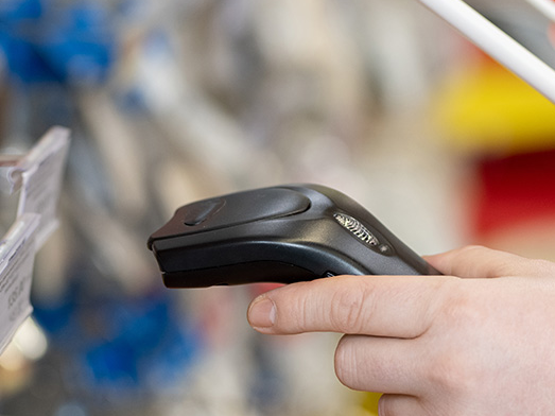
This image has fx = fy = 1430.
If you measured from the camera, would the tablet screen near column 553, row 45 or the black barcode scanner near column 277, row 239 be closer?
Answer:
The black barcode scanner is nearer the lens.
